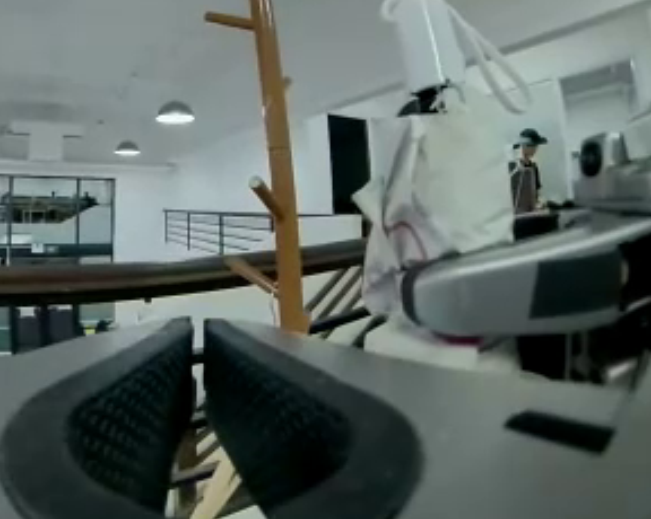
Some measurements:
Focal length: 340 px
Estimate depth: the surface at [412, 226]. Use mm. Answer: 151mm
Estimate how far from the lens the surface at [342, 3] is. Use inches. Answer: 124.0in
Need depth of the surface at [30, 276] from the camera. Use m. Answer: 0.507m
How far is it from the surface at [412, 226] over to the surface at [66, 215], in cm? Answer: 696.0cm
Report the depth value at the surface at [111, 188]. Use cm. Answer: 566.1cm
